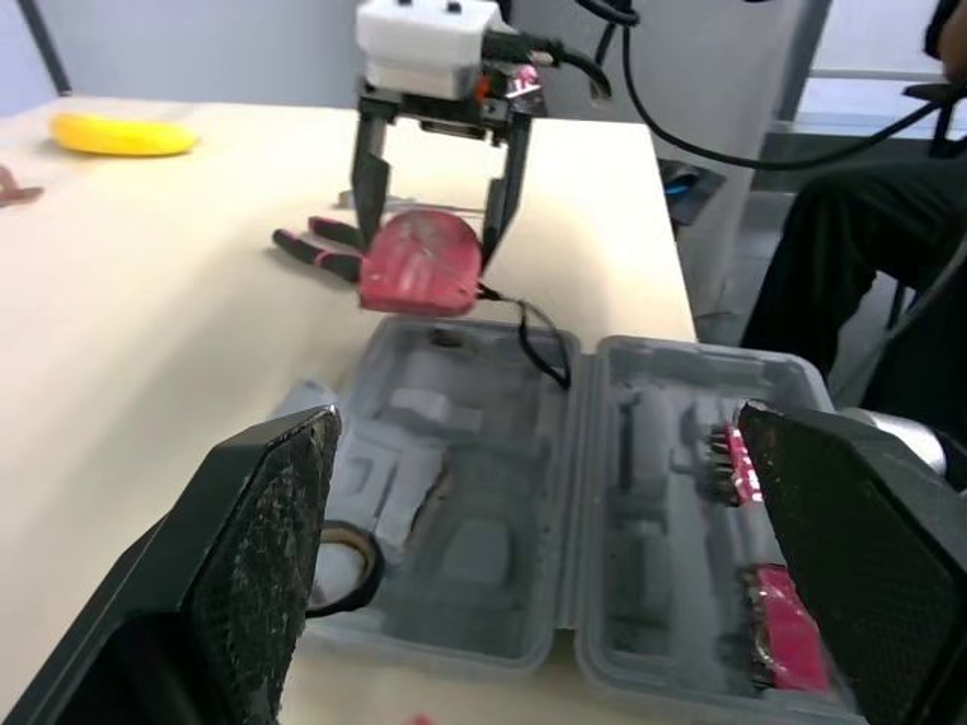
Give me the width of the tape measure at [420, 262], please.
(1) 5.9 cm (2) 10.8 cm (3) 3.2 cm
1
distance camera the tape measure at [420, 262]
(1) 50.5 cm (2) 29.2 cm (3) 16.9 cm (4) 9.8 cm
2
